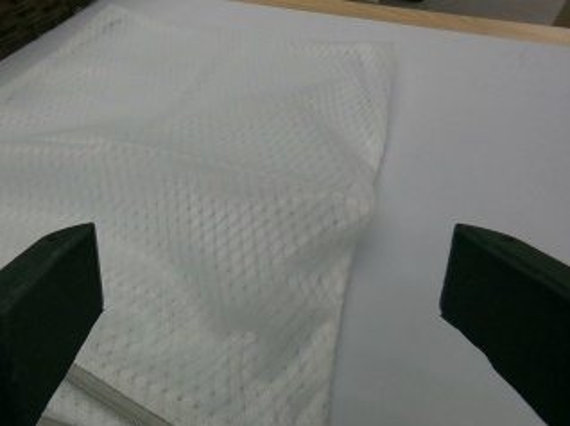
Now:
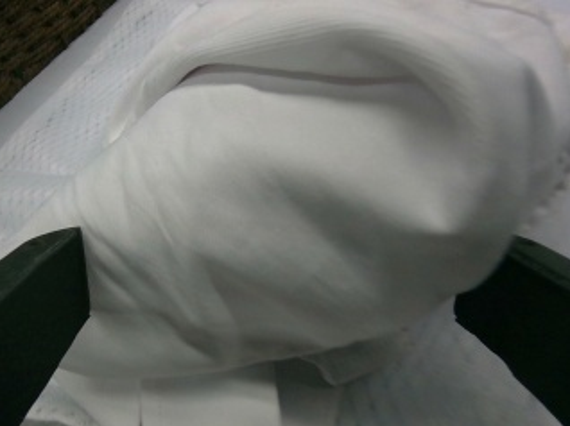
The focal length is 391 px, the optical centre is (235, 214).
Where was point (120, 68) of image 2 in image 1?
[81, 64]
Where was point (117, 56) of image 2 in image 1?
[80, 52]
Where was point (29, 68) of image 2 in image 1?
out of view
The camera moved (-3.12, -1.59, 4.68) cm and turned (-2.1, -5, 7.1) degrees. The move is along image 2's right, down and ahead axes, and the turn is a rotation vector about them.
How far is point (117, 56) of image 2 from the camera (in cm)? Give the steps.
In image 1: (80, 52)
Lens distortion: small
Corrected for the turn = (80, 52) rotated by (2.1, 5, -7.1) degrees = (97, 59)
Shift in x = 97 - 117 = -20 px
Pixels from centre = 97 - 235 = -138 px
Depth = (focal length * move right - pixels from centre * move ahead) / shift = (391 * (-3.12) - (-138) * 4.68) / (-20) = (-1219.92 - (-645.84)) / (-20) = -574.08 / (-20) = 28.7 cm
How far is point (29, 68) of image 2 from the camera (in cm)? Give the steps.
In image 1: out of view, so can't triangulate
Depth by eye ~ 28.6 cm
